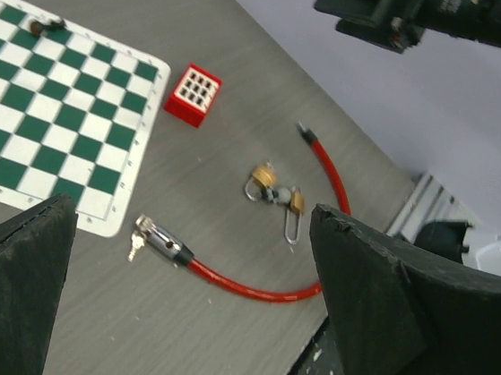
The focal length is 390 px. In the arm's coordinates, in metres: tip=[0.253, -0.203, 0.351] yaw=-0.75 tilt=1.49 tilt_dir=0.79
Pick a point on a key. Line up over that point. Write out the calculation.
Key: at (137, 240)
Where the gripper would land: (83, 348)
Error right in the image: about 0.046 m
Error up in the image: about 0.129 m
Image right, in the arm's axes = (cos(yaw), sin(yaw)) = (cos(-0.75), sin(-0.75)) = (0.732, -0.682)
Image up, in the arm's axes = (-sin(yaw), cos(yaw)) = (0.682, 0.732)
Move = error right * image right + error up * image up = 0.046 * (0.732, -0.682) + 0.129 * (0.682, 0.732) = (0.122, 0.063) m
New position = tip + move = (0.253, -0.203) + (0.122, 0.063) = (0.375, -0.140) m
Length of the move = sqrt(0.122^2 + 0.063^2) = 0.137 m
Lined up to begin with (within 0.02 m)? 0.137 >= 0.02, so no
